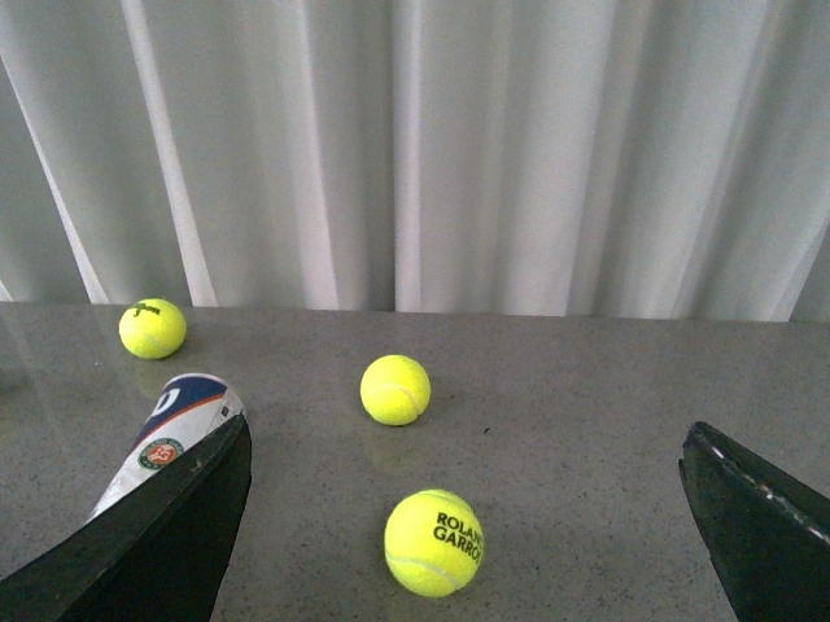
Check whether the width of the tennis ball at pixel 433,538 is under 4cm.
No.
